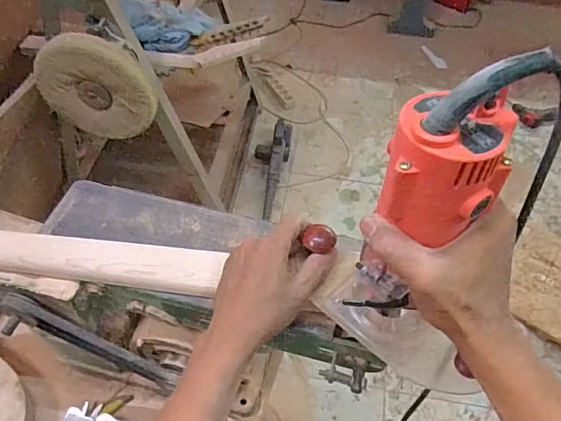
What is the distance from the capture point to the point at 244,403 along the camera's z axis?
2.154ft

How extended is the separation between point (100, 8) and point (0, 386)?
0.808 metres

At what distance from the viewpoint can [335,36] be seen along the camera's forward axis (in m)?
2.391

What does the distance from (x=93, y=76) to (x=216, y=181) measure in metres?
0.665

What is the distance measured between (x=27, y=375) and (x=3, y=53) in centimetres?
91.3

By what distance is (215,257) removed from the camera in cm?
47.9

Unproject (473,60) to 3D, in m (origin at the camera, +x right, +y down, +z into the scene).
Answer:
(0.989, -0.768, 2.444)

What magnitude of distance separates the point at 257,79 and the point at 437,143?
1.977 meters

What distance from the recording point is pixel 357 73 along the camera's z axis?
7.883ft

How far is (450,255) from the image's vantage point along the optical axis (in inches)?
12.39

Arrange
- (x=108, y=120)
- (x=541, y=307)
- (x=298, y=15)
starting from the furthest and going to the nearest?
1. (x=298, y=15)
2. (x=541, y=307)
3. (x=108, y=120)

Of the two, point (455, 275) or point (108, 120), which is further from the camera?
point (108, 120)

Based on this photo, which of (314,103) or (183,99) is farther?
(314,103)

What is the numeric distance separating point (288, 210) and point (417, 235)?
146.0cm

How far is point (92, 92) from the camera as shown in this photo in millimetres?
1056

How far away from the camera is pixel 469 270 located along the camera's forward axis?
1.033 feet

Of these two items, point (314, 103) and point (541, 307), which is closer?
point (541, 307)

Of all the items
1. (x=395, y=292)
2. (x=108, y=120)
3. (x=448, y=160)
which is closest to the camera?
(x=448, y=160)

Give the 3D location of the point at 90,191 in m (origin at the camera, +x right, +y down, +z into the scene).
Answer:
(-0.226, -0.022, 0.566)

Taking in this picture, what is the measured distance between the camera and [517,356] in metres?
0.312

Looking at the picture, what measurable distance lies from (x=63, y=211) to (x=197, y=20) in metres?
0.933

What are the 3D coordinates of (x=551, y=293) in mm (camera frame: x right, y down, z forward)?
(851, 261, 1496)

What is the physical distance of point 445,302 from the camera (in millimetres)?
317
